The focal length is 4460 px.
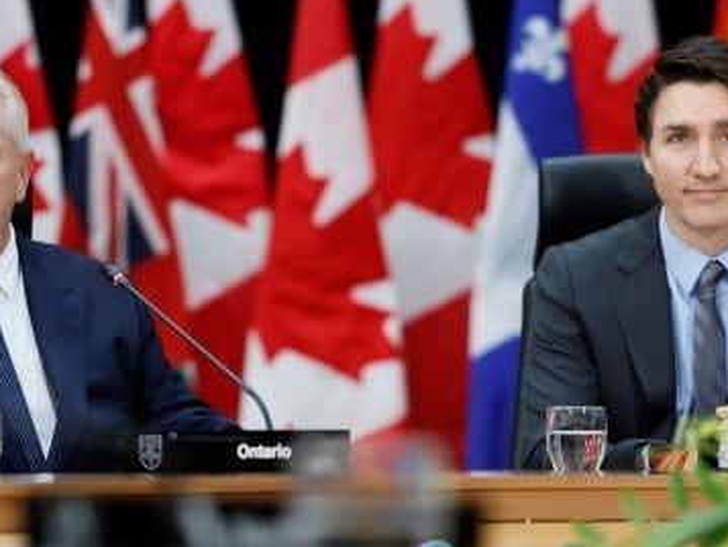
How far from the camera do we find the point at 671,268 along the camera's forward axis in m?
8.61

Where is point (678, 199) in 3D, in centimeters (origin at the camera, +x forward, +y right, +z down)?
(854, 60, -14)

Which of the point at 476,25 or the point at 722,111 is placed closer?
the point at 722,111

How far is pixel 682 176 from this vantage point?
8.56 metres

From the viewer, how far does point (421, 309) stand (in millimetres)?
11918

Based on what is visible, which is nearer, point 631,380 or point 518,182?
point 631,380

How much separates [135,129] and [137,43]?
1.23 ft

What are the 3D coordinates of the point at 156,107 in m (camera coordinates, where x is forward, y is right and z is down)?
(11.70, -0.55, -0.44)

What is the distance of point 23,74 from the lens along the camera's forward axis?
37.2ft

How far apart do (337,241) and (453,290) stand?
584mm

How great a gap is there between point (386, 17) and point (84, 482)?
577 centimetres

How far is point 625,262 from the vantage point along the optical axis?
8.59 meters

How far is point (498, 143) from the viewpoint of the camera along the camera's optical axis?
11391 mm

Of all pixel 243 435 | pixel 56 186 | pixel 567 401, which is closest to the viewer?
pixel 243 435

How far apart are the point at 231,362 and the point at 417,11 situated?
1.07m

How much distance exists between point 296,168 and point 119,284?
2857 mm

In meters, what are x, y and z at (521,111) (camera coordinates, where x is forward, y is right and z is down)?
(11.40, 0.40, -0.41)

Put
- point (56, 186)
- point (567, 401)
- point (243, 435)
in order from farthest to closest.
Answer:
point (56, 186) > point (567, 401) > point (243, 435)

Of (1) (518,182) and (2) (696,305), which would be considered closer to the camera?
(2) (696,305)

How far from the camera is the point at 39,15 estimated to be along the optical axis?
12.2 meters

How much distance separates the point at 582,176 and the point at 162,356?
0.93m

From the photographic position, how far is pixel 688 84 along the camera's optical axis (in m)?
8.76

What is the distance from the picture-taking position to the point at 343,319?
11336 millimetres
